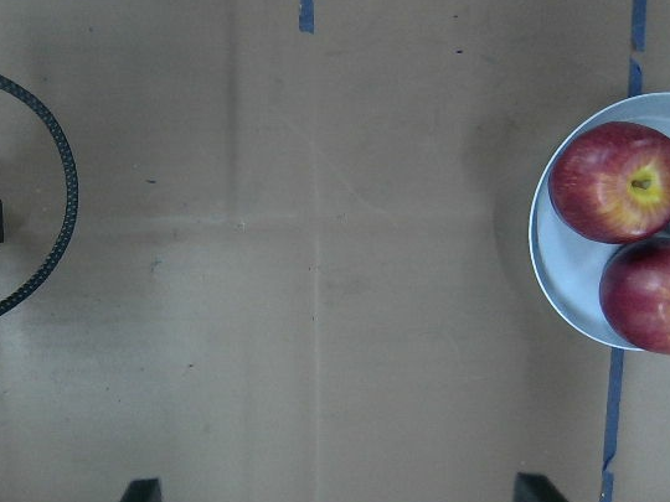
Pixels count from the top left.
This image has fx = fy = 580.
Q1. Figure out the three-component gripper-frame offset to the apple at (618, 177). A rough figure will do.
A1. It's 187 mm to the right, 103 mm up and 206 mm forward.

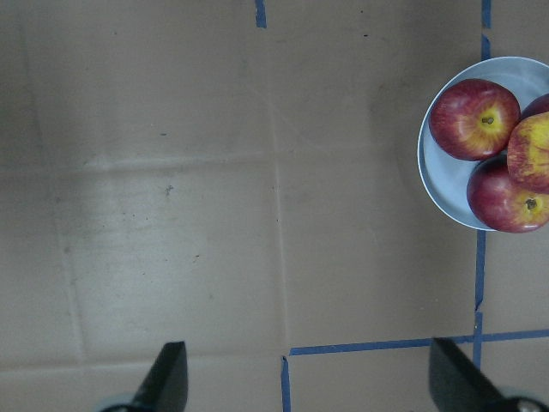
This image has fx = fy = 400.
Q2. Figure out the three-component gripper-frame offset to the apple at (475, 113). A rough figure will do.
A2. It's 169 mm to the right, 122 mm up and 220 mm forward.

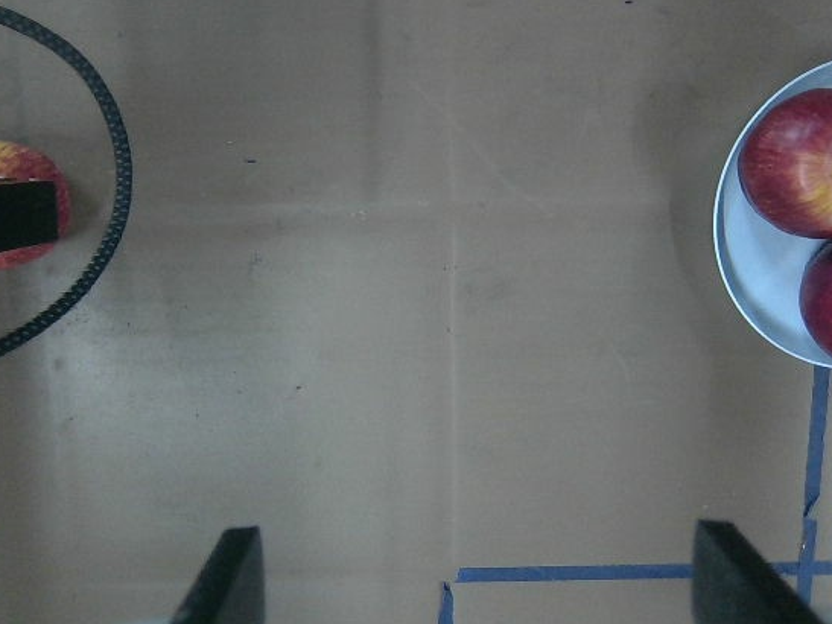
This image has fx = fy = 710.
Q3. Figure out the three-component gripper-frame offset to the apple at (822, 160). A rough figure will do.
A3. It's 187 mm to the right, 101 mm up and 206 mm forward.

